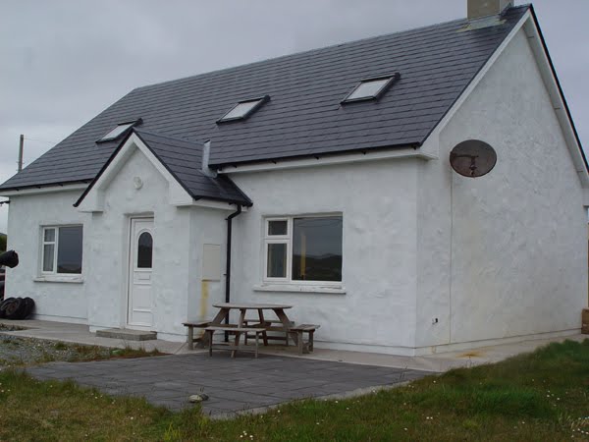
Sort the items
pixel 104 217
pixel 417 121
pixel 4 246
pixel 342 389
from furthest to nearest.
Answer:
pixel 4 246 > pixel 104 217 > pixel 417 121 > pixel 342 389

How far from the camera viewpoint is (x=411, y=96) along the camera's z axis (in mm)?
13914

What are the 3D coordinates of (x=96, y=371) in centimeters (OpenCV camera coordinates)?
(-274, 209, 997)

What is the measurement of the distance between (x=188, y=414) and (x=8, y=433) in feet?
5.26

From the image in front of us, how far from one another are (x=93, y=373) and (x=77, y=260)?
9.20 metres

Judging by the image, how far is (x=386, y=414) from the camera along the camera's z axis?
719cm

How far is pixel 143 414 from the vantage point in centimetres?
693

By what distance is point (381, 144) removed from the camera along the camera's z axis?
12.6 metres

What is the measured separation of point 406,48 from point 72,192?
9.08 meters

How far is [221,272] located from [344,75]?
550cm

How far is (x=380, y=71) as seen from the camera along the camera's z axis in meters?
15.9

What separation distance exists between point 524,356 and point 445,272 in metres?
2.04

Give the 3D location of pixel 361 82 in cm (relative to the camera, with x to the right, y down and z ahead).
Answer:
(147, -301, 1567)

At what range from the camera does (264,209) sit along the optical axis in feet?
48.0

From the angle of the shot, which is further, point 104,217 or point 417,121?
point 104,217

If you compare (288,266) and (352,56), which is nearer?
(288,266)

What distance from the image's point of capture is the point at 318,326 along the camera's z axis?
12961mm

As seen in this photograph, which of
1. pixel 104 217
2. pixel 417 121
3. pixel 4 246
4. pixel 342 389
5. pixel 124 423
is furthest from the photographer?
pixel 4 246

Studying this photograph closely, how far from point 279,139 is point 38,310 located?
865cm

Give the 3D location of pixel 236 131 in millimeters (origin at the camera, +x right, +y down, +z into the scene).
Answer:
(-1323, -2034, 16281)

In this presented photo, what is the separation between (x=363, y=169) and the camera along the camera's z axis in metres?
13.3

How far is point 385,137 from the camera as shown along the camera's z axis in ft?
42.2

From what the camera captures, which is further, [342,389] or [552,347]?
[552,347]
